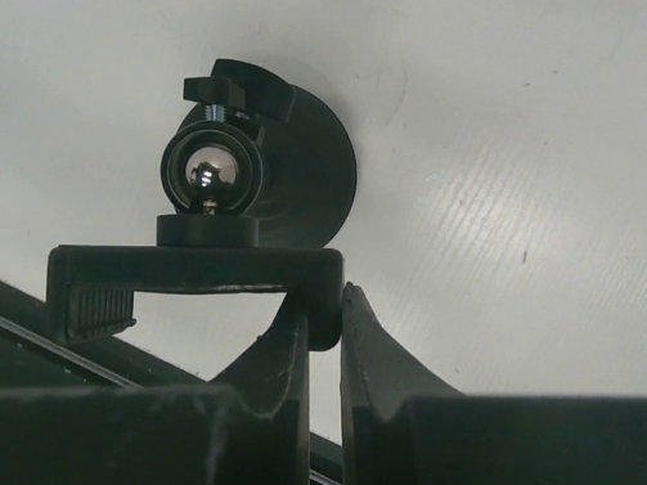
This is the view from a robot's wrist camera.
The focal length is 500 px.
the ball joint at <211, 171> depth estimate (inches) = 5.3
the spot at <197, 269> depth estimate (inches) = 4.9
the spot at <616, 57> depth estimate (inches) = 10.9
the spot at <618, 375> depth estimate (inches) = 12.1
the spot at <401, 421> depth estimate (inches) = 1.4
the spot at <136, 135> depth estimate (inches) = 12.8
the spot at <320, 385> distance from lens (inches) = 13.3
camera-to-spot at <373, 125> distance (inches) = 11.9
